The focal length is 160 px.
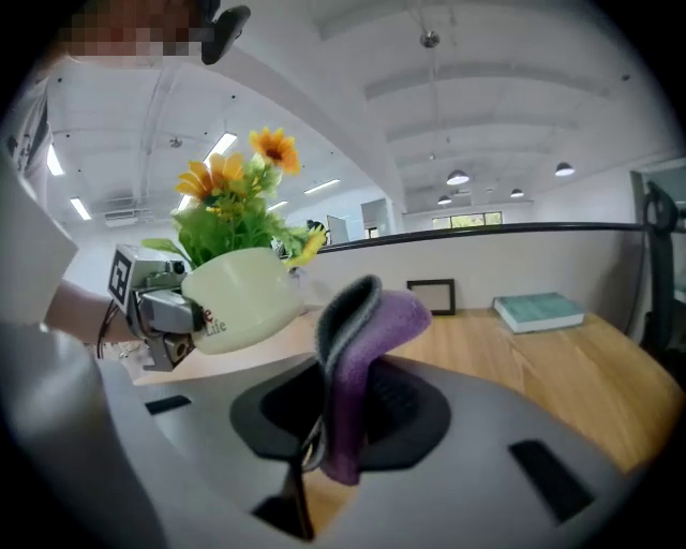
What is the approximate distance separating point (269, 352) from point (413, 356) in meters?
0.370

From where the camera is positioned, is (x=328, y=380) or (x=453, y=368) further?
(x=453, y=368)

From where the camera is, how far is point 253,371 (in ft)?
0.221

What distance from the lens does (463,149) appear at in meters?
3.060

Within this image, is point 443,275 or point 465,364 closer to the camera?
point 465,364

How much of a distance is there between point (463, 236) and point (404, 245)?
0.191 metres

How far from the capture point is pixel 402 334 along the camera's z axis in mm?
83

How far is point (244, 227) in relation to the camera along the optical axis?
13.2cm

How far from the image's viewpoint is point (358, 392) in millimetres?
79

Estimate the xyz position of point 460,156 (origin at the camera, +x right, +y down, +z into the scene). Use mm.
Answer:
(3295, -3221, 3337)

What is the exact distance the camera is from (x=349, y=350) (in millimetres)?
77

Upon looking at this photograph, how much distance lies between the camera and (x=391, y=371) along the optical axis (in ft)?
0.231

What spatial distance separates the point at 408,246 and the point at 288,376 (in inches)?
20.50

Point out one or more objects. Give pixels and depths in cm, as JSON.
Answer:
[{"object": "limp purple cloth", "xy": [366, 332], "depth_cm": 7.9}]

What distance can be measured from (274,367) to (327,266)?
1.945ft

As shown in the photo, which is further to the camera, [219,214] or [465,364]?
[465,364]

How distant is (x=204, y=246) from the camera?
0.377 ft

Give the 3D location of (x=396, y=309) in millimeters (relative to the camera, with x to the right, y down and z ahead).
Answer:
(29, 21, 84)
